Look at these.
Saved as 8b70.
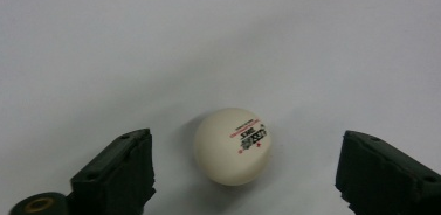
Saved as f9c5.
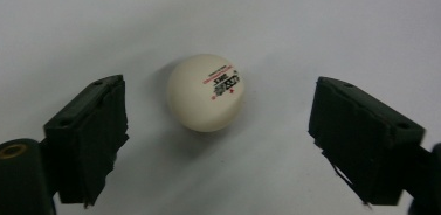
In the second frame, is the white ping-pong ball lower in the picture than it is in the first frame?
no
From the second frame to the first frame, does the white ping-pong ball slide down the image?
yes
